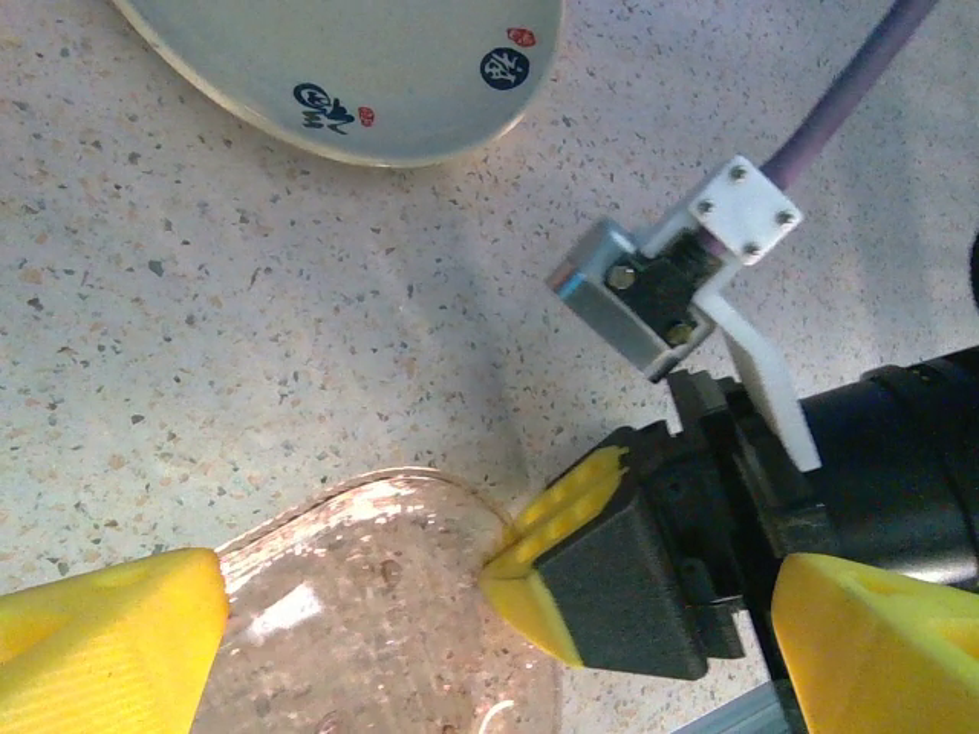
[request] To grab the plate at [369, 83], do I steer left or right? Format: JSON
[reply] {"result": "left"}
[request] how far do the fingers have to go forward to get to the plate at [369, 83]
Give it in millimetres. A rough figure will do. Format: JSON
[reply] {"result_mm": 139}
